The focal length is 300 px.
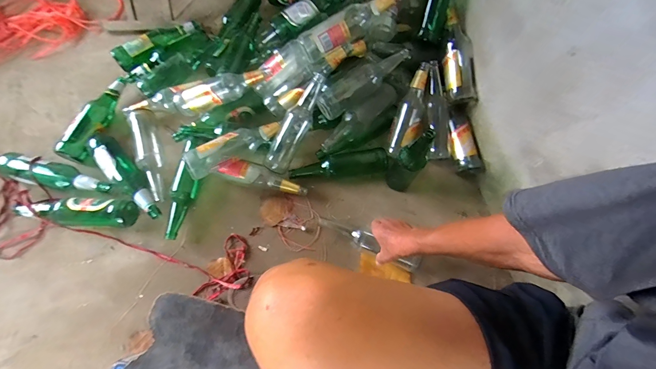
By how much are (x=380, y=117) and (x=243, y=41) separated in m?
0.467

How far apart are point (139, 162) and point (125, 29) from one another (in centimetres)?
53.4

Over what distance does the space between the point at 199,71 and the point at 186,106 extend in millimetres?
188

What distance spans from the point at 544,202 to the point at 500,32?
53.1 cm

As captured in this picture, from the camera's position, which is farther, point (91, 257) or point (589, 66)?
point (91, 257)

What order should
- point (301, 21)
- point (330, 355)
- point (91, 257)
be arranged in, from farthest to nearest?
1. point (301, 21)
2. point (91, 257)
3. point (330, 355)

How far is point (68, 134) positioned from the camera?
0.790 m

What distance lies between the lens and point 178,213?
728 mm

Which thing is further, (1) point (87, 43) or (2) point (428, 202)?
(1) point (87, 43)

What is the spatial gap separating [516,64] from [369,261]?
0.564 metres

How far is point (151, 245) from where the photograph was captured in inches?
29.57

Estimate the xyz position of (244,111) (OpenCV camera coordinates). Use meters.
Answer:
(-0.231, -0.203, 0.841)

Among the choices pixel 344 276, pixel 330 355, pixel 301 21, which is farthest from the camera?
pixel 301 21

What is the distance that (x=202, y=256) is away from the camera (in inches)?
29.31

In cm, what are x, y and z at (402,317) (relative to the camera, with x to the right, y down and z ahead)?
(6.5, 11.6, 26.3)

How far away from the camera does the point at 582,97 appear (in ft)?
1.744

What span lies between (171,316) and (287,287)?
0.356 metres

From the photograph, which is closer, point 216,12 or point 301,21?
point 301,21

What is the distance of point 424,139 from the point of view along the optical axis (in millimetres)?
615

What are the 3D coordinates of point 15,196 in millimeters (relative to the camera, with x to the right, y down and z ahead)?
(-799, 30, 773)

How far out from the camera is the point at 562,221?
30.0 centimetres

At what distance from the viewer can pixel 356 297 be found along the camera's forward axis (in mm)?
250

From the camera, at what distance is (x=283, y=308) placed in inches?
9.36
